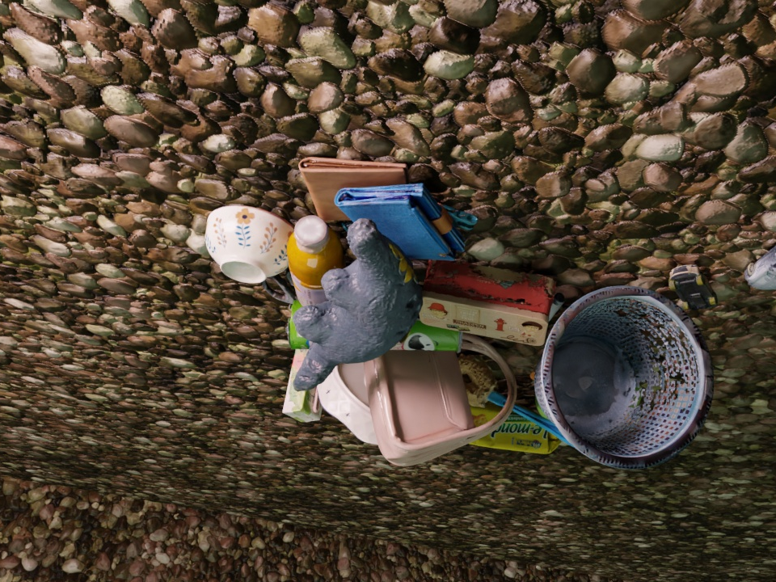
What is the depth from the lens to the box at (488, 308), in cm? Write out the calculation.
Opposite edges: (423, 282), (558, 306)
Real size across the view: about 17.7 cm
Size in pixels = sqrt((558 - 423)^2 + (306 - 282)^2) = 137 px
Focal length: about 740 px
Distance = focal length * real size / size in pixels = 740 * 17.7 / 137 = 95.6 cm
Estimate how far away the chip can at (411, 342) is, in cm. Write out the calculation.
Opposite edges: (287, 328), (461, 333)
Real size across the view: about 24.0 cm
Size in pixels = sqrt((461 - 287)^2 + (333 - 328)^2) = 174 px
Distance = focal length * real size / size in pixels = 740 * 24.0 / 174 = 102.1 cm
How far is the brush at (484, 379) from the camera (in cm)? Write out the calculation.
Opposite edges: (465, 354), (567, 444)
Real size across the view: about 21.9 cm
Size in pixels = sqrt((567 - 465)^2 + (444 - 354)^2) = 136 px
Distance = focal length * real size / size in pixels = 740 * 21.9 / 136 = 119.2 cm
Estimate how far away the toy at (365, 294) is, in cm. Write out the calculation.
Opposite edges: (390, 240), (296, 389)
Real size across the view: about 21.3 cm
Size in pixels = sqrt((390 - 296)^2 + (389 - 240)^2) = 176 px
Distance = focal length * real size / size in pixels = 740 * 21.3 / 176 = 89.6 cm
